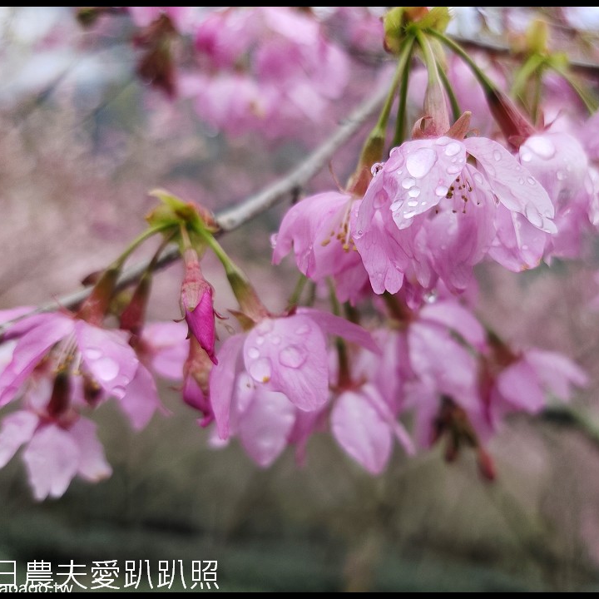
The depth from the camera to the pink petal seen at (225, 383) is 11 centimetres.
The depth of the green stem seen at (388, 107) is 12 centimetres.
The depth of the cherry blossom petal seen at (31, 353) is 11 centimetres.
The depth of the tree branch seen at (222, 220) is 13 centimetres.
